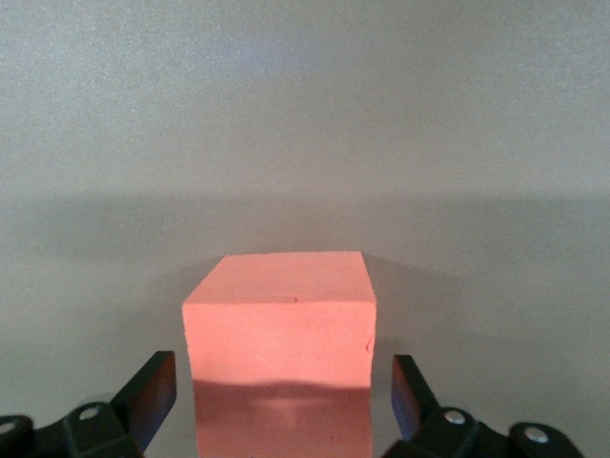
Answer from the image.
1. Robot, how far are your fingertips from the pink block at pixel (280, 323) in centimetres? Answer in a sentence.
The distance separating the pink block from the fingertips is 6.6 cm.
